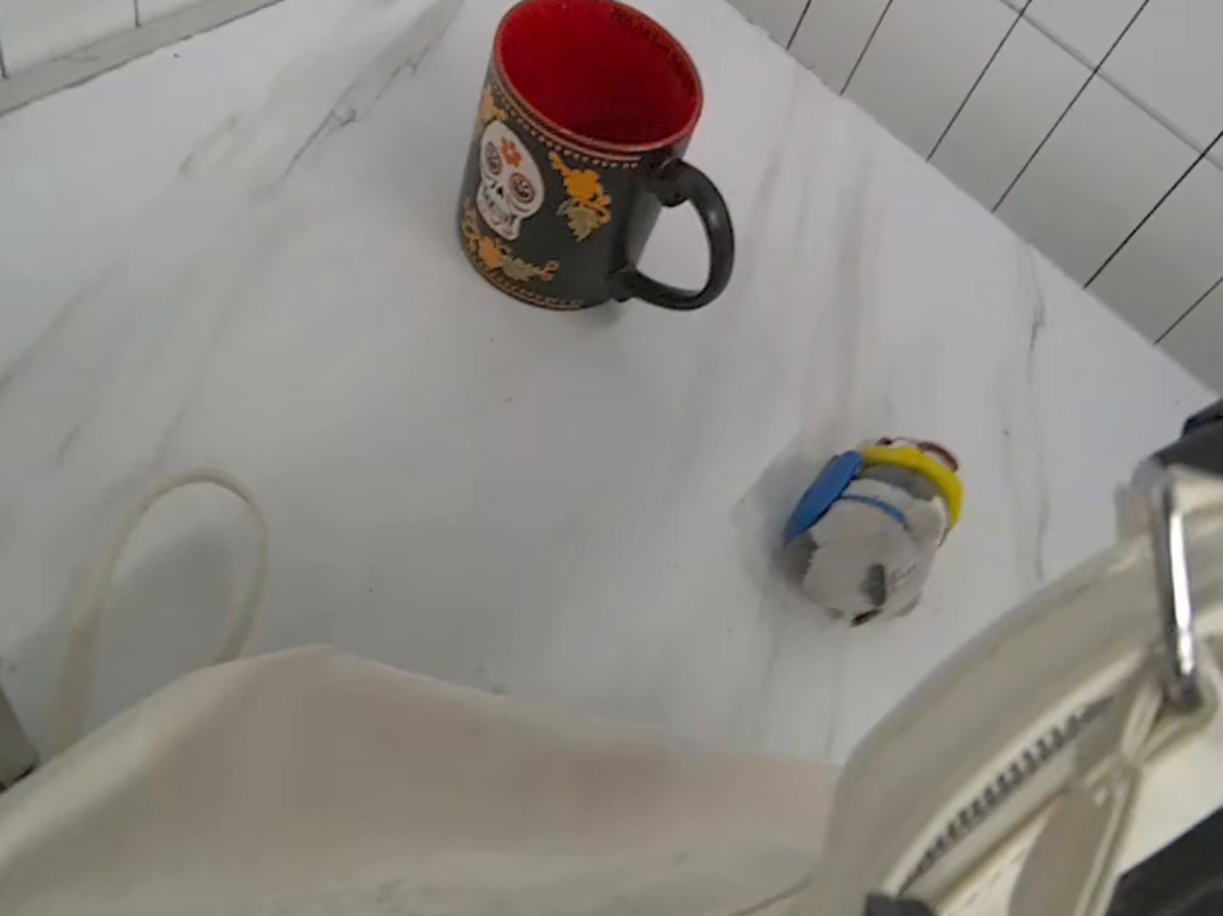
[request] When a scanner sweeps this picture from top to bottom, does it reach the small plush toy seen at (875, 528) later than the black mug seen at (580, 159)? Answer in JSON.
[reply] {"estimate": "yes"}
[request] Turn the image a quarter turn counterclockwise. Which of the black mug seen at (580, 159) or the small plush toy seen at (875, 528) would then be further left? Answer in JSON.
[reply] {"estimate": "the black mug"}
